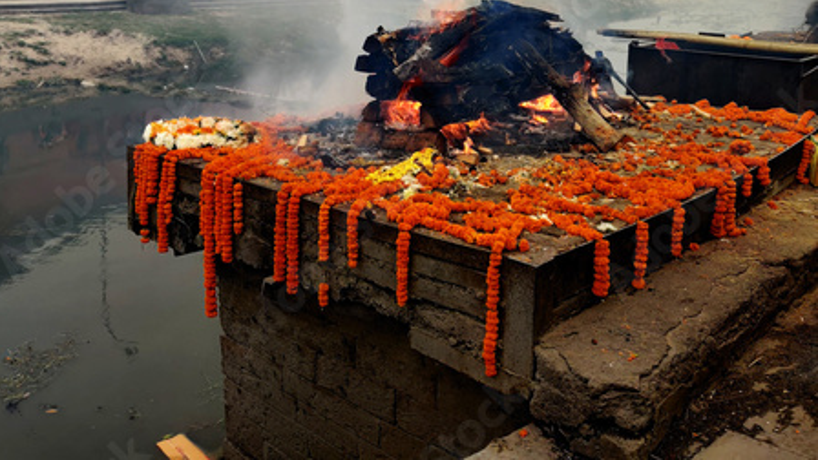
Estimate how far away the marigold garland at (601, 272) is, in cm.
469.1
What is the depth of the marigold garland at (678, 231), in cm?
533.2
